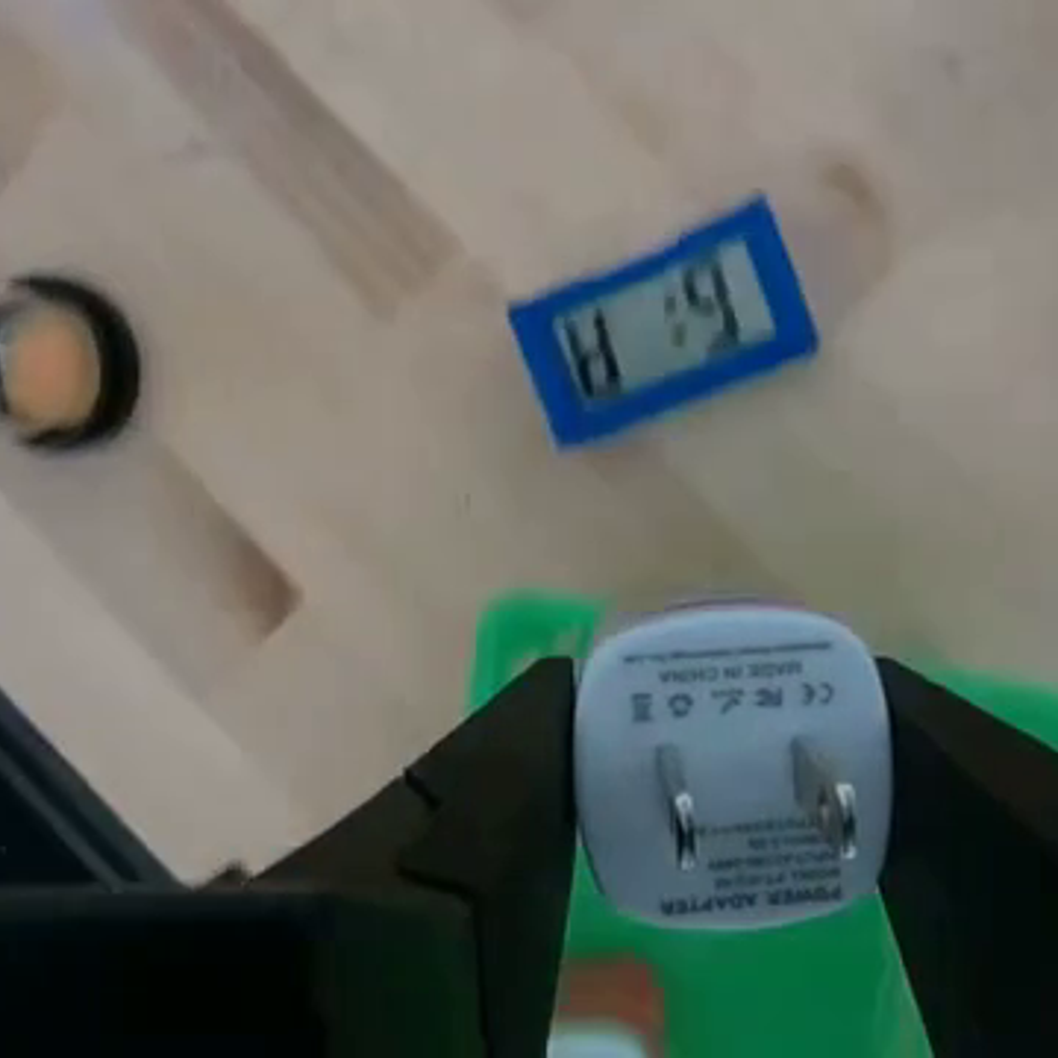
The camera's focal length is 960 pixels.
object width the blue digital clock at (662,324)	3 centimetres.
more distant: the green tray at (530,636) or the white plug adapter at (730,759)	The green tray.
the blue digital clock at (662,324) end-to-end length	6 centimetres.
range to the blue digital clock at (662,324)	21 centimetres.
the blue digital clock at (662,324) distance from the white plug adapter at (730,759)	14 centimetres.
